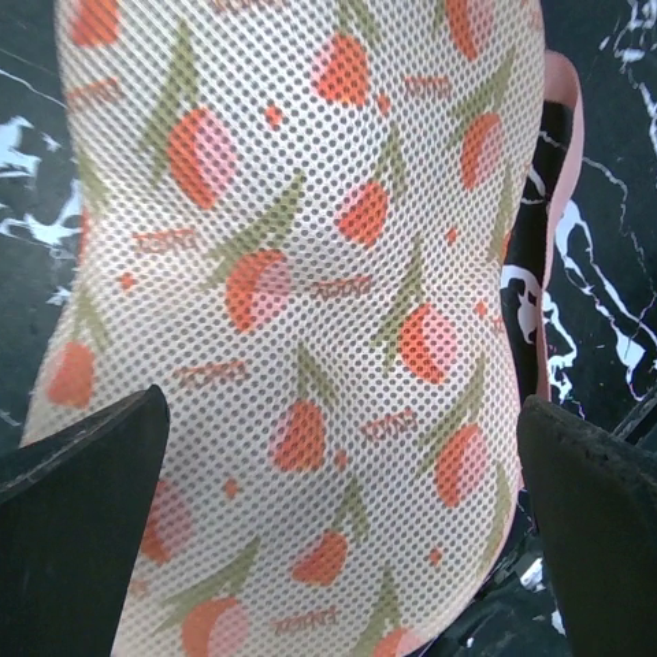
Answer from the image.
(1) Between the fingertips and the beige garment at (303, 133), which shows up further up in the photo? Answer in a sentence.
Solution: In the photo, the beige garment at (303, 133) appears further up.
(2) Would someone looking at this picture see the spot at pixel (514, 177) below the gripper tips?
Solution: No.
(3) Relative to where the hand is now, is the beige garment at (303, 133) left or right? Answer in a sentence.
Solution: Aligning the TCP with the beige garment at (303, 133) requires a shift to the left.
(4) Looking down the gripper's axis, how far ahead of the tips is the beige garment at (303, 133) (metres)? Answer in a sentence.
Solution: Moving straight along its axis, the tool tip reaches the level of the beige garment at (303, 133) after 0.084 metres.
